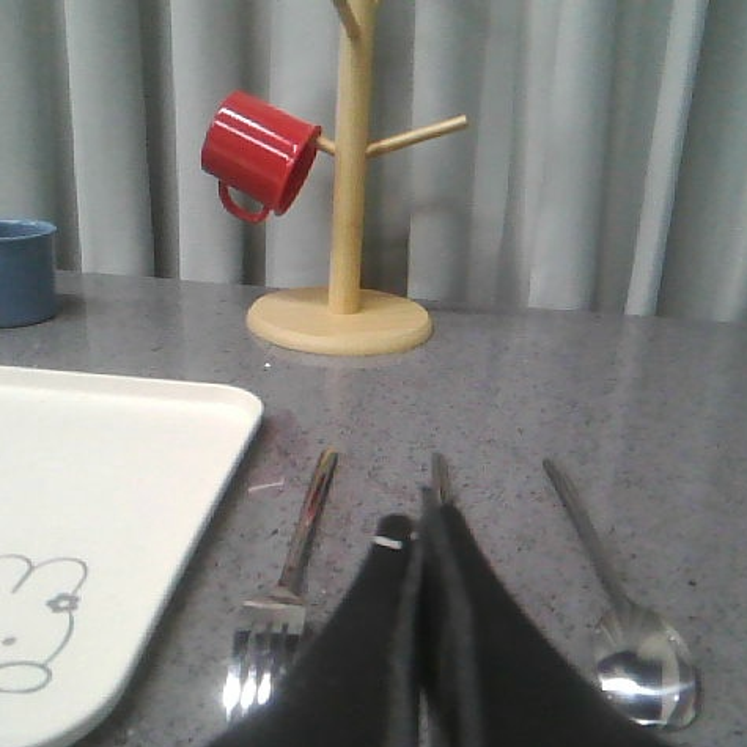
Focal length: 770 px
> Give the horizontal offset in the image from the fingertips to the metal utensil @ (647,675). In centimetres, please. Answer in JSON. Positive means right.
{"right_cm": 8.0}
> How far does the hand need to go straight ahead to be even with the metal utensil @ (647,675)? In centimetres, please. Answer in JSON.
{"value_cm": 12.4}
